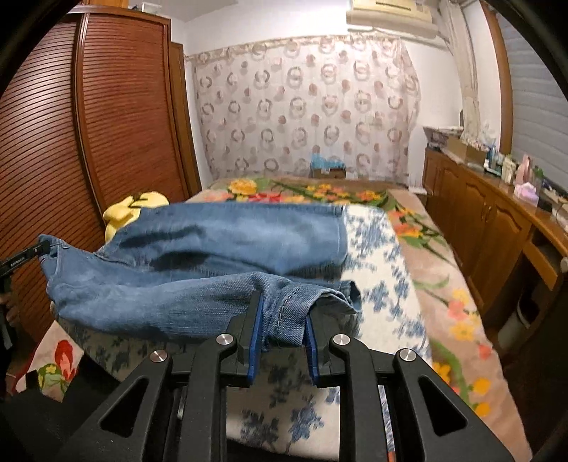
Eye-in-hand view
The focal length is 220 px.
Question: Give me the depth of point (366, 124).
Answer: Maybe 1.75 m.

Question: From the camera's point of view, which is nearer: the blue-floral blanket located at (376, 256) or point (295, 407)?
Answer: Point (295, 407), I think.

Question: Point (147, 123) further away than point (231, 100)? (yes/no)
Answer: no

